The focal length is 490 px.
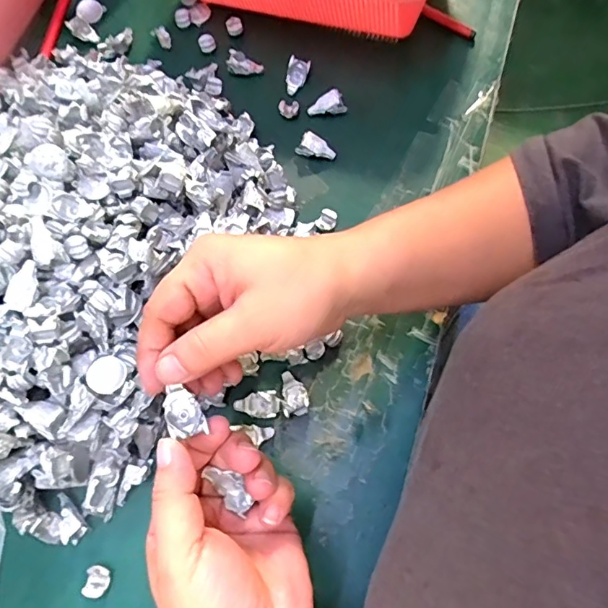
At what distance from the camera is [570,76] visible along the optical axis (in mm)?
1358

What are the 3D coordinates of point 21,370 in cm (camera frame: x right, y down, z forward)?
(-17.1, 4.0, 29.8)

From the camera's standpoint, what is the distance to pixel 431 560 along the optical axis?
0.643 feet

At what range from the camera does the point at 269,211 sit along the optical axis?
1.243 ft

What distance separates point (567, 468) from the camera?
178 mm

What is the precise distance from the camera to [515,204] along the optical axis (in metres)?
0.28

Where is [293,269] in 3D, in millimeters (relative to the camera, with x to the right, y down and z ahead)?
(-5, -16, 228)

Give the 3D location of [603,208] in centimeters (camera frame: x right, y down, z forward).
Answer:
(15.8, -5.0, 26.0)

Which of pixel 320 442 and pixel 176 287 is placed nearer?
pixel 176 287

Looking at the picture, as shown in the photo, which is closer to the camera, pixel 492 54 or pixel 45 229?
pixel 45 229

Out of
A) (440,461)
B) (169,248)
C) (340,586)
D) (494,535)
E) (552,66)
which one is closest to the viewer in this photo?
(494,535)

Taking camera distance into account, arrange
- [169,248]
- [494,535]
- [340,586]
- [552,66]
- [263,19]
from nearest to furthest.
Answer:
[494,535] → [340,586] → [169,248] → [263,19] → [552,66]

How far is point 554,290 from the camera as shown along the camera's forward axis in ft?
0.72

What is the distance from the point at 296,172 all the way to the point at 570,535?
1.058 feet

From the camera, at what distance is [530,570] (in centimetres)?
16.9

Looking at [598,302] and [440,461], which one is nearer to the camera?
[598,302]

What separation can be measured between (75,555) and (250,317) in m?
0.22

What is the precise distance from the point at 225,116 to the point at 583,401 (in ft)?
1.16

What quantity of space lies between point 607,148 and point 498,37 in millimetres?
231

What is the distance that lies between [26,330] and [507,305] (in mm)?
270

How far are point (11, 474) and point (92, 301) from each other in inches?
4.47

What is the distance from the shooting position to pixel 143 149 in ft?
1.20

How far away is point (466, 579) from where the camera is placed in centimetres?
18.2
